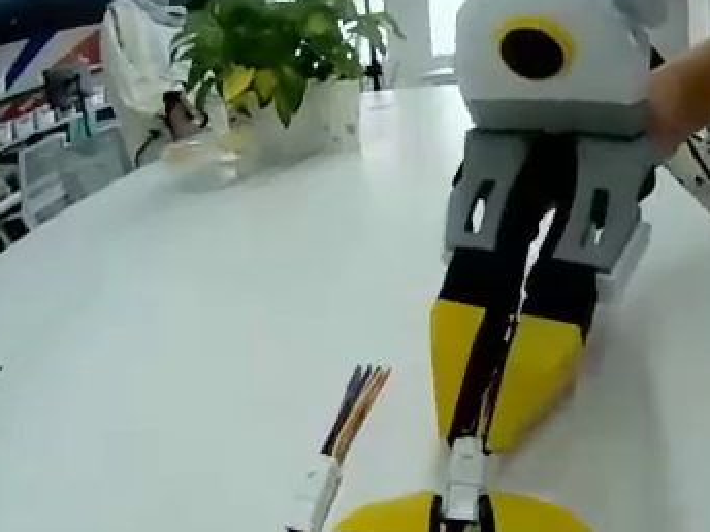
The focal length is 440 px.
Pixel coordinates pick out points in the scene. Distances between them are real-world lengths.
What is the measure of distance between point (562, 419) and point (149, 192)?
0.808 metres

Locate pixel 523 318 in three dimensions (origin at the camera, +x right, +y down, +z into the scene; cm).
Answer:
(5.7, 1.8, 14.0)

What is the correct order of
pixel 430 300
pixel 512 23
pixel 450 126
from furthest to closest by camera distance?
1. pixel 450 126
2. pixel 430 300
3. pixel 512 23

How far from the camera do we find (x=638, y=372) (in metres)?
0.169

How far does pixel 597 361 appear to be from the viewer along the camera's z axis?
0.183 m

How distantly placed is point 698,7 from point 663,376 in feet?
17.869

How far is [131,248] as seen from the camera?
487 millimetres

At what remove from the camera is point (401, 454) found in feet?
0.541

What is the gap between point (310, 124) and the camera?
0.660 metres

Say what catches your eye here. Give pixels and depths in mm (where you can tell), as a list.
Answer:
- white table [122,355]: 276 mm
- potted plant [279,48]: 582 mm
- spare multicoloured ribbon cable [333,436]
- small white JST connector [463,475]: 120 mm

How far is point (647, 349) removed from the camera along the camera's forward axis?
7.09 inches

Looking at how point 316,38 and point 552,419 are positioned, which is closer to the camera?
point 552,419

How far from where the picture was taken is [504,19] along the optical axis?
11.9cm

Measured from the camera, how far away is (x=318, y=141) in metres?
0.678

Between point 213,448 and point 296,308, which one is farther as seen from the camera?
point 296,308

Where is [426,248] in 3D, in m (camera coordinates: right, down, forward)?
(0.054, -0.013, 0.329)

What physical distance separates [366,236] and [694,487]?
304mm

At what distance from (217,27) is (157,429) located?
0.586 meters
